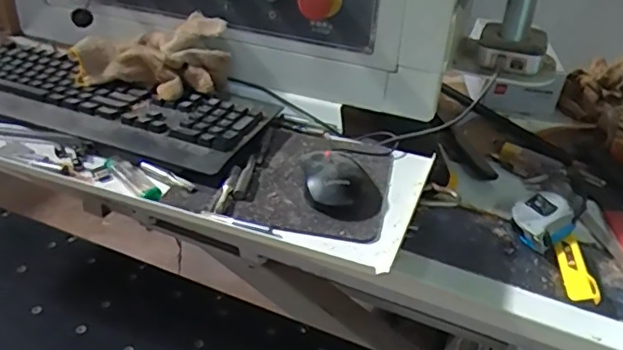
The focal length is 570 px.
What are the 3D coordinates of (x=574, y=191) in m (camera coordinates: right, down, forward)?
(0.358, 0.022, 0.769)

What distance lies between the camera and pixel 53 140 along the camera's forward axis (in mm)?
704

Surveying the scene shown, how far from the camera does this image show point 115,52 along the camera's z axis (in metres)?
0.70

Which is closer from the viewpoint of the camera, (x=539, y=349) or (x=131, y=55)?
(x=131, y=55)

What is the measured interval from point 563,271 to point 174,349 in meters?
0.47

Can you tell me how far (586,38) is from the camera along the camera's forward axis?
6.932 ft

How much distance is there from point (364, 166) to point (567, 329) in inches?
10.73

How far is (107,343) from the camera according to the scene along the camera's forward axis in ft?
2.34

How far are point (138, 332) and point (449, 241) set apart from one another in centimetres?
41.6

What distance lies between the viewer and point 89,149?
665 millimetres

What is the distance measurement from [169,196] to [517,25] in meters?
0.44

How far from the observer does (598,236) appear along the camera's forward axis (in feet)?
2.32

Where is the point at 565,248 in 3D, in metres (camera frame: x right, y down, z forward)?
(0.298, 0.087, 0.665)

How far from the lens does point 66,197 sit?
7.318 feet

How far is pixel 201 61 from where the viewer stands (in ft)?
2.33

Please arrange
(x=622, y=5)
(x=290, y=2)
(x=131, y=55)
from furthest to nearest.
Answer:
(x=622, y=5), (x=131, y=55), (x=290, y=2)

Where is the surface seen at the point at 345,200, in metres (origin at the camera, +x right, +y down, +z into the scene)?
(0.034, 0.025, 0.565)

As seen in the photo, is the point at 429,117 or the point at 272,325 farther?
the point at 272,325

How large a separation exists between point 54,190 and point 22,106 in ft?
5.18

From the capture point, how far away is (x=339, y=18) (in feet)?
2.12

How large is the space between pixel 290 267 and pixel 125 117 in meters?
0.54

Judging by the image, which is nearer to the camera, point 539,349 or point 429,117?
point 429,117

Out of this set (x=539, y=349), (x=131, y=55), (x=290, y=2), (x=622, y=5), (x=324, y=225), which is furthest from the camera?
(x=622, y=5)
